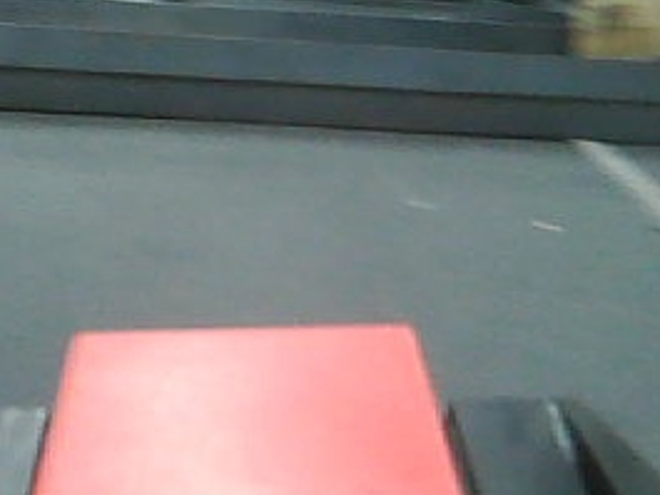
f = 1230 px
Query: For this image, determine the depth of point (372, 247). I need it in cm.
Result: Approximately 87.8 cm.
Query: Tell me the distance from the camera to point (23, 456). I need it in cm.
Result: Approximately 11.5 cm.
Query: what is distance between point (648, 108) and point (372, 247)
I need it in cm.
Result: Approximately 38.7 cm.
Query: Compared with point (653, 55), is point (437, 458) closer to the camera? (Y/N)
Result: Y.
Query: Tell me how far into the scene point (123, 177) sits, measured from the camera. I need it in cm.
Result: Approximately 95.0 cm.
Query: Give me the range from the camera to point (476, 227). I need it in cm.
Result: Approximately 93.1 cm.
Query: Could you tell me how far apart point (653, 55) and point (437, 458) really are, in cm?
Result: Approximately 109.4 cm.
Query: Find the depth of point (648, 108). I need it in cm.
Result: Approximately 113.8 cm.
